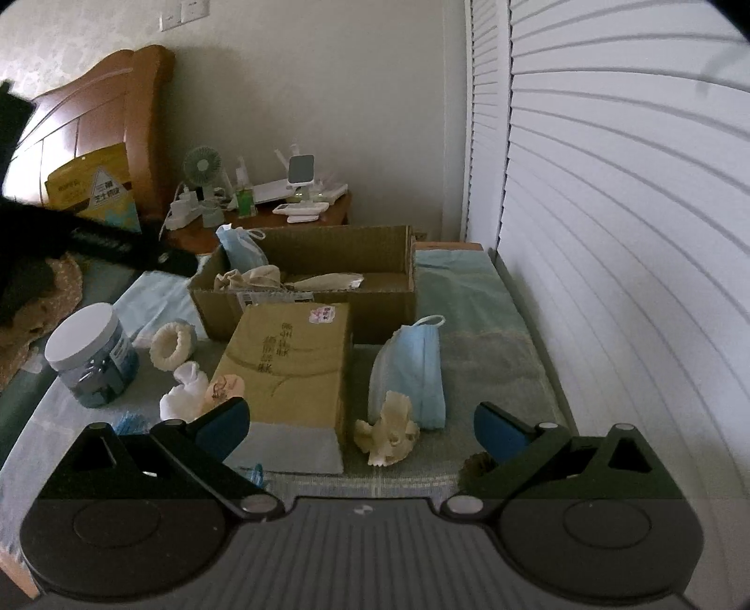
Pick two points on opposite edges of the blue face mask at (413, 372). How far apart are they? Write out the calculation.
True size ≈ 5.2 cm
Opposite edges: (371, 372), (440, 372)
Size in pixels = 440 − 371 = 69 px
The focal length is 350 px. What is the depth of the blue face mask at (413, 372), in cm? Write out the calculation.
Depth = focal length × true size ÷ size in pixels = 350 × 5.2 ÷ 69 = 26.4 cm
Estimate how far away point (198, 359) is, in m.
0.332
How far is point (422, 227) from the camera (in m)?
1.027
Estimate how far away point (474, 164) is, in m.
0.790
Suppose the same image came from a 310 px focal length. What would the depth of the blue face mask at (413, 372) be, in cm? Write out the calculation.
Depth = focal length × true size ÷ size in pixels = 310 × 5.2 ÷ 69 = 23.4 cm
